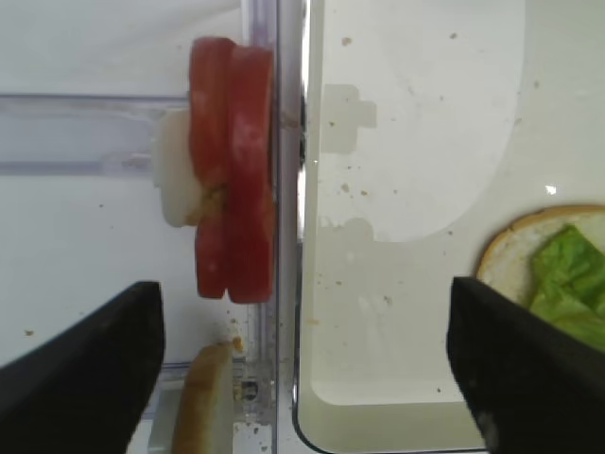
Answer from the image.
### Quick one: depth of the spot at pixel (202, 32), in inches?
7.4 inches.

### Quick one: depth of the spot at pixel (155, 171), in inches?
5.8 inches.

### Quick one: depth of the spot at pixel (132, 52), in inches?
7.4 inches.

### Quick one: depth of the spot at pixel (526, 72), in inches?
7.9 inches.

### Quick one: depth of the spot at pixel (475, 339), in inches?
4.1 inches.

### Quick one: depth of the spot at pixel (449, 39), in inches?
7.6 inches.

